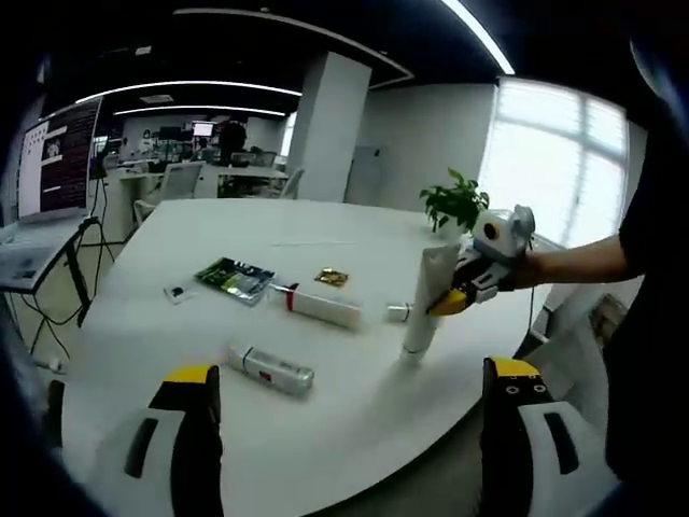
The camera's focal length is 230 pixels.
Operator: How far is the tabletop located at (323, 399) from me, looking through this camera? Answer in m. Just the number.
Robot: 0.236
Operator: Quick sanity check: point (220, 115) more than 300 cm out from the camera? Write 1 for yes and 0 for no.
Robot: 1
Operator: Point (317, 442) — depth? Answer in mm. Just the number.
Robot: 181
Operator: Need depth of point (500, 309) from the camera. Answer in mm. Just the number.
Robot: 523
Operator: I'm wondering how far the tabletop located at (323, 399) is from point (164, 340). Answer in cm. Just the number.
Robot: 24.1
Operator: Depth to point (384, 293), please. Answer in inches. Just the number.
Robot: 19.7
